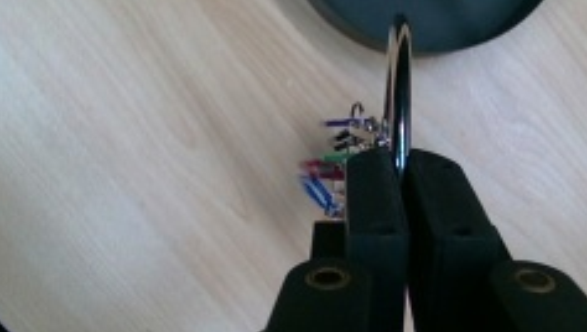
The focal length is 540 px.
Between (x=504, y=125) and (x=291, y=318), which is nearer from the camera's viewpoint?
(x=291, y=318)

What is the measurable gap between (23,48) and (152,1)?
67 millimetres

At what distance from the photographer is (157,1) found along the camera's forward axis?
28.5 cm

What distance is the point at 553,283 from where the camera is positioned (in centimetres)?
6.8

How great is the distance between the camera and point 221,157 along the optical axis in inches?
11.59

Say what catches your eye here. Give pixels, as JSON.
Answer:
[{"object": "metal ring", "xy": [400, 87]}]

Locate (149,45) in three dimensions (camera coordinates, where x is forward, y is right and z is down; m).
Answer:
(0.287, -0.073, -0.062)

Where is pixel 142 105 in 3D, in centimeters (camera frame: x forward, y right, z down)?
(29.0, -7.7, -3.1)

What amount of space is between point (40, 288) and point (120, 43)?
0.441 ft

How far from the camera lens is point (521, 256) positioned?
12.16 inches

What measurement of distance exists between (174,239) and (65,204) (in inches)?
2.27

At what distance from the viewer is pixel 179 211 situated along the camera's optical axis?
0.30 meters

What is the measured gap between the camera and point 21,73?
286mm

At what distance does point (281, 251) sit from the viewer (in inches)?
11.84

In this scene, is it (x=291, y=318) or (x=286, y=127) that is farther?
(x=286, y=127)

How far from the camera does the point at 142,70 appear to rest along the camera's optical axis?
288 mm

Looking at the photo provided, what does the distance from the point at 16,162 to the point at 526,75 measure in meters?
0.28
